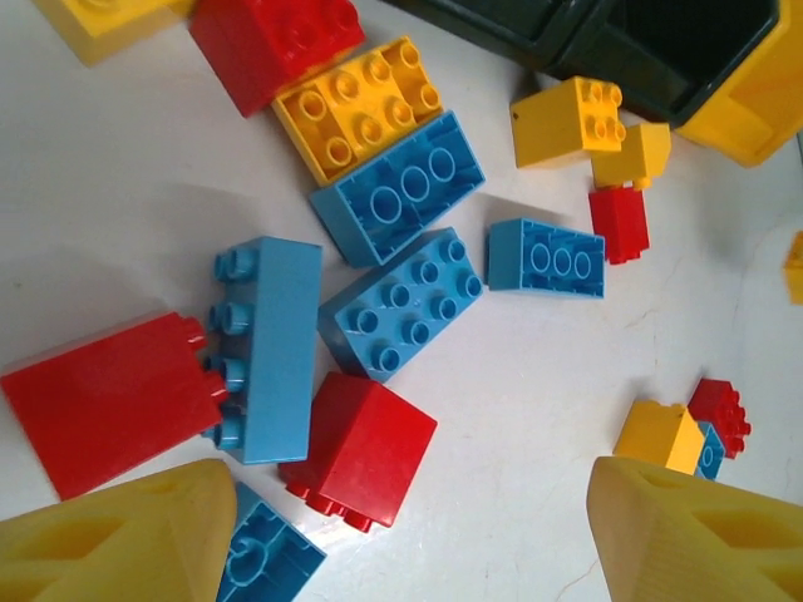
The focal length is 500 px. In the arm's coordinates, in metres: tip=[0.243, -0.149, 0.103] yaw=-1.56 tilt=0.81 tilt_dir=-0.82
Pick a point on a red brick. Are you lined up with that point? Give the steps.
Red brick: pixel (363, 445)
Where the gripper would land, going straight down: (285, 434)
Error right in the picture ~ 0.027 m
Error up in the picture ~ -0.007 m
Picture right, in the arm's axes = (cos(yaw), sin(yaw)) = (cos(-1.56), sin(-1.56)) = (0.011, -1.000)
Picture up, in the arm's axes = (-sin(yaw), cos(yaw)) = (1.000, 0.011)
Move = error right * picture right + error up * picture up = 0.027 * (0.011, -1.000) + (-0.007) * (1.000, 0.011) = (-0.007, -0.027) m
Target = tip + move = (0.243, -0.149) + (-0.007, -0.027) = (0.236, -0.176) m
Distance to move = sqrt((-0.007)**2 + (-0.027)**2) = 0.028 m
Lined up (within 0.02 m)? 0.028 >= 0.02, so no
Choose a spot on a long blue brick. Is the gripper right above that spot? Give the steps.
Long blue brick: pixel (269, 344)
Where the gripper would land, going straight down: (285, 434)
Error right in the picture ~ -0.005 m
Error up in the picture ~ 0.025 m
Picture right, in the arm's axes = (cos(yaw), sin(yaw)) = (cos(-1.56), sin(-1.56)) = (0.011, -1.000)
Picture up, in the arm's axes = (-sin(yaw), cos(yaw)) = (1.000, 0.011)
Move = error right * picture right + error up * picture up = -0.005 * (0.011, -1.000) + 0.025 * (1.000, 0.011) = (0.025, 0.005) m
Target = tip + move = (0.243, -0.149) + (0.025, 0.005) = (0.268, -0.144) m
Distance to move = sqrt(0.025**2 + 0.005**2) = 0.025 m
Lined up (within 0.02 m)? 0.025 >= 0.02, so no
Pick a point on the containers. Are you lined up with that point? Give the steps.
Containers: pixel (676, 57)
Where the gripper would land, going straight down: (285, 434)
Error right in the picture ~ 0.201 m
Error up in the picture ~ 0.166 m
Picture right, in the arm's axes = (cos(yaw), sin(yaw)) = (cos(-1.56), sin(-1.56)) = (0.011, -1.000)
Picture up, in the arm's axes = (-sin(yaw), cos(yaw)) = (1.000, 0.011)
Move = error right * picture right + error up * picture up = 0.201 * (0.011, -1.000) + 0.166 * (1.000, 0.011) = (0.168, -0.199) m
Target = tip + move = (0.243, -0.149) + (0.168, -0.199) = (0.411, -0.348) m
Distance to move = sqrt(0.168**2 + (-0.199)**2) = 0.260 m
Lined up (within 0.02 m)? 0.260 >= 0.02, so no
